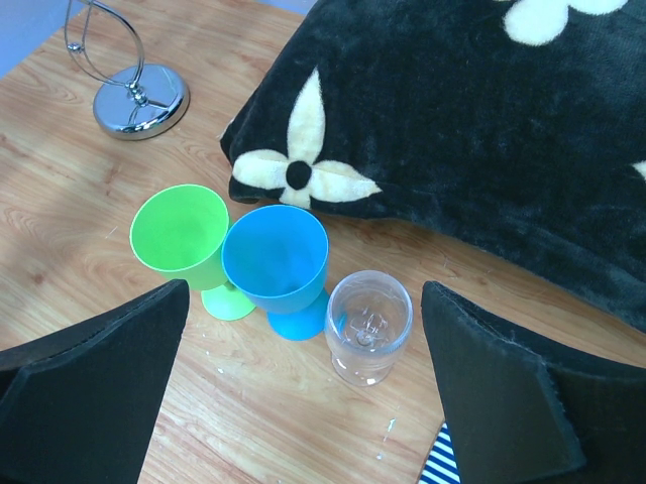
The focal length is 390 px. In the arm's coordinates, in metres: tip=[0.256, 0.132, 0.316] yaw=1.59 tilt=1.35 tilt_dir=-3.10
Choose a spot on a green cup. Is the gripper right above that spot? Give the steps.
Green cup: at (180, 226)
Spot straight below the gripper: (329, 389)
Gap right in the image ≈ -0.136 m
Gap up in the image ≈ 0.132 m
Image right, in the arm's axes = (cos(yaw), sin(yaw)) = (cos(1.59), sin(1.59)) = (-0.019, 1.000)
Image up, in the arm's axes = (-sin(yaw), cos(yaw)) = (-1.000, -0.019)
Move = gap right · image right + gap up · image up = -0.136 · (-0.019, 1.000) + 0.132 · (-1.000, -0.019) = (-0.129, -0.139) m
New position = tip + move = (0.256, 0.132) + (-0.129, -0.139) = (0.127, -0.007) m
Distance to move = √((-0.129)² + (-0.139)²) = 0.190 m
Lined up (within 0.02 m)? 0.190 ≥ 0.02, so no
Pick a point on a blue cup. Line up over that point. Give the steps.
Blue cup: at (277, 246)
Spot straight below the gripper: (329, 389)
Gap right in the image ≈ -0.043 m
Gap up in the image ≈ 0.110 m
Image right, in the arm's axes = (cos(yaw), sin(yaw)) = (cos(1.59), sin(1.59)) = (-0.019, 1.000)
Image up, in the arm's axes = (-sin(yaw), cos(yaw)) = (-1.000, -0.019)
Move = gap right · image right + gap up · image up = -0.043 · (-0.019, 1.000) + 0.110 · (-1.000, -0.019) = (-0.109, -0.045) m
New position = tip + move = (0.256, 0.132) + (-0.109, -0.045) = (0.147, 0.087) m
Distance to move = √((-0.109)² + (-0.045)²) = 0.118 m
Lined up before moving (within 0.02 m)? 0.118 ≥ 0.02, so no
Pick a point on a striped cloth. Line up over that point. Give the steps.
Striped cloth: at (440, 469)
Spot straight below the gripper: (329, 389)
Gap right in the image ≈ 0.107 m
Gap up in the image ≈ -0.074 m
Image right, in the arm's axes = (cos(yaw), sin(yaw)) = (cos(1.59), sin(1.59)) = (-0.019, 1.000)
Image up, in the arm's axes = (-sin(yaw), cos(yaw)) = (-1.000, -0.019)
Move = gap right · image right + gap up · image up = 0.107 · (-0.019, 1.000) + (-0.074) · (-1.000, -0.019) = (0.072, 0.108) m
New position = tip + move = (0.256, 0.132) + (0.072, 0.108) = (0.328, 0.240) m
Distance to move = √(0.072² + 0.108²) = 0.130 m
Lined up before moving (within 0.02 m)? 0.130 ≥ 0.02, so no
